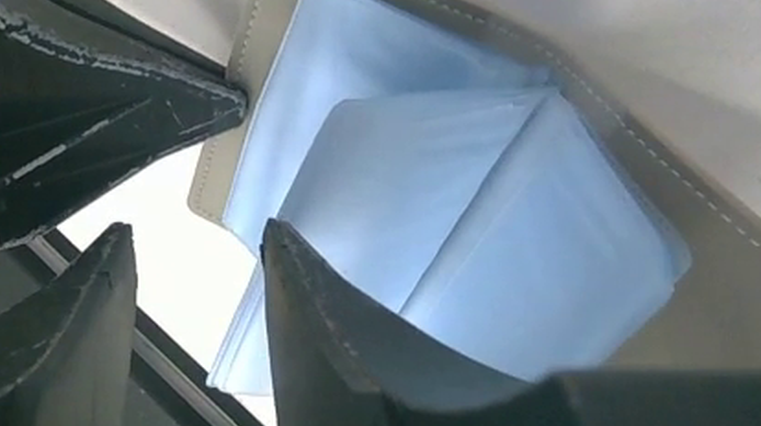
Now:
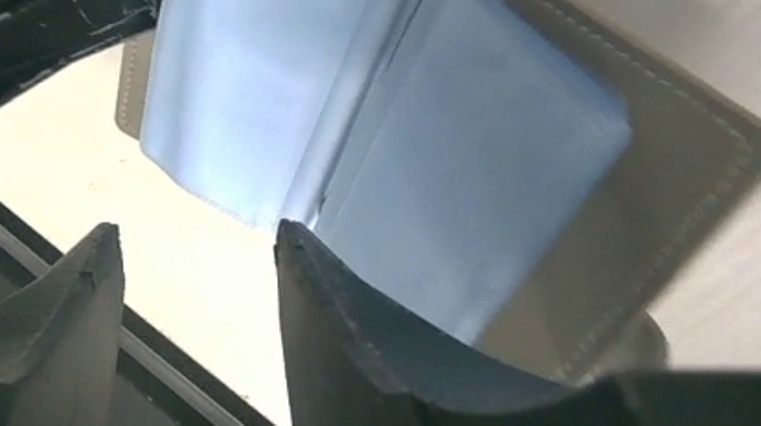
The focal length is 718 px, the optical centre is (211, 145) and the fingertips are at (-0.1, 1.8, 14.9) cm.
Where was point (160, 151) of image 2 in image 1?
[244, 230]
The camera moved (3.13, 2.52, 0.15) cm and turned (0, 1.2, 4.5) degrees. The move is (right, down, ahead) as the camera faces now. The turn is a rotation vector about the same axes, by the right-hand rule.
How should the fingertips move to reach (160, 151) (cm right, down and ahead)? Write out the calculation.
In image 1: (244, 230)
Lens distortion: small
Without the rotation = (244, 230) rotated by (0, -1.2, -4.5) degrees = (236, 228)
Shift in y = 228 − 151 = 77 px
Pixels from centre = 228 − 145 = 83 px
Depth = (focal length × move down − pixels from centre × move ahead) ÷ shift = (718 × 2.52 − 83 × 0.15) ÷ 77 = (1809.36 − 12.45) ÷ 77 = 1796.91 ÷ 77 = 23.3 cm
Right of the camera = (x − centre x) × depth ÷ focal length = (160 − 211) × 23.3 ÷ 718 = -1.7 cm
Down from the camera = (y − centre y) × depth ÷ focal length = (151 − 145) × 23.3 ÷ 718 = 0.2 cm
Offset = (right, down, depth) − fingertips = (-1.7, 0.2, 23.3) − (-0.1, 1.8, 14.9) = (-1.6, -1.6, 8.4) cm
Is that point where the fingertips would close? no
